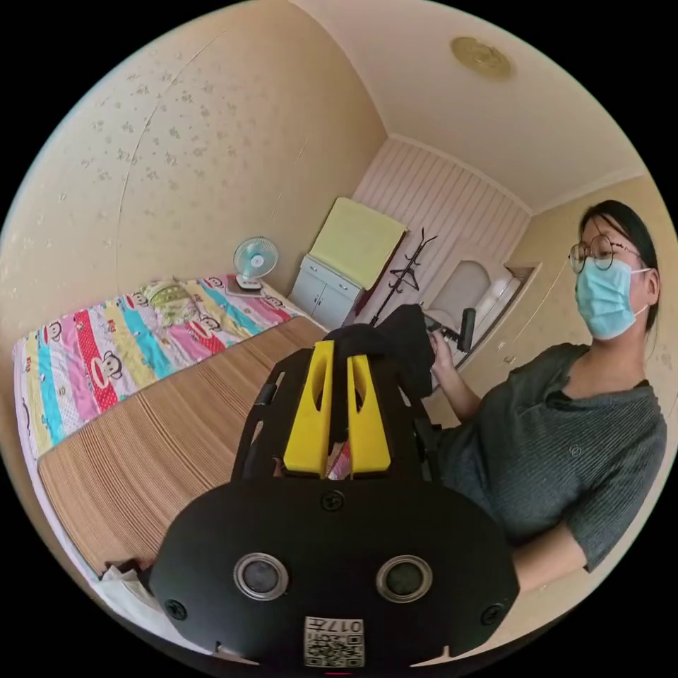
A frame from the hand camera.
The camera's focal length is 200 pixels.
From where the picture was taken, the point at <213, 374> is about 0.95 m away.
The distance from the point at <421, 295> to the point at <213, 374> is 2.71 m.
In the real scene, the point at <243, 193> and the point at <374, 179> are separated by 2.09 m, point to point.
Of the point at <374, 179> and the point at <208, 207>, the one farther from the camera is the point at <374, 179>.
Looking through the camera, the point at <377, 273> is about 2.52 m away.
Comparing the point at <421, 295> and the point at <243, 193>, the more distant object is the point at <421, 295>.
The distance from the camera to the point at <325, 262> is 2.67 m.
